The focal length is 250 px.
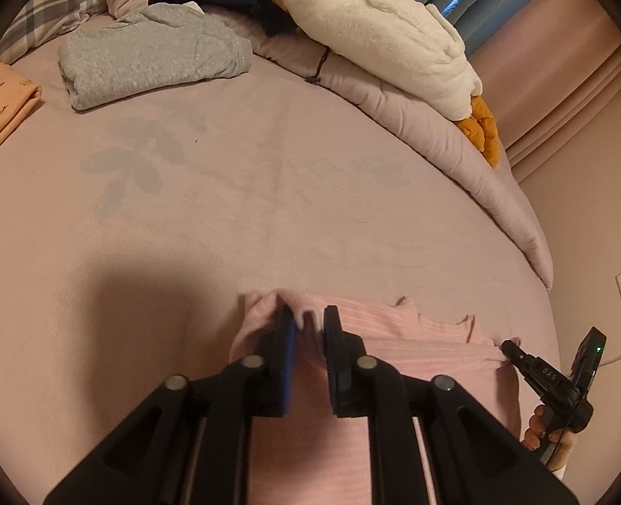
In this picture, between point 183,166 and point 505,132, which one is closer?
point 183,166

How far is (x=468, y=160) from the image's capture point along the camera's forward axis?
408mm

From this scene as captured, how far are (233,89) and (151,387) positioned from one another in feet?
0.971

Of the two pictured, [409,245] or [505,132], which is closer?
[409,245]

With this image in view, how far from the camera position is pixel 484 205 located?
469 millimetres

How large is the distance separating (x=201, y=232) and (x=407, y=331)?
17.8 centimetres

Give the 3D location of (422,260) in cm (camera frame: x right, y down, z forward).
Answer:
(12.5, 0.9, 26.2)

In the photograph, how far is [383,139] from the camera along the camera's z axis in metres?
0.361

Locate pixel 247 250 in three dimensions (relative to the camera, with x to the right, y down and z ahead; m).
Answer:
(-0.042, -0.002, 0.164)

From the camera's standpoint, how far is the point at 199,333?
126 millimetres

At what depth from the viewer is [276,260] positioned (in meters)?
0.171

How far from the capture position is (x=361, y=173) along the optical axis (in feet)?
0.913

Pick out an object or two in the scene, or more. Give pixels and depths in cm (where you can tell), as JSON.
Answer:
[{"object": "rolled mauve duvet", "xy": [434, 126], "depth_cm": 38.0}, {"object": "folded grey garment", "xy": [147, 60]}, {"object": "white fleece blanket", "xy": [385, 35]}, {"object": "folded peach garment", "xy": [3, 109]}]

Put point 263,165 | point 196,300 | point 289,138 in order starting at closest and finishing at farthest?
1. point 196,300
2. point 263,165
3. point 289,138

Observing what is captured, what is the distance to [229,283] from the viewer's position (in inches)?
5.82

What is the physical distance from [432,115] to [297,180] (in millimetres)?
344

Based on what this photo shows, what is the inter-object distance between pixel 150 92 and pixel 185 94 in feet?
0.129

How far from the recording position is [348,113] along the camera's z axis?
0.346m
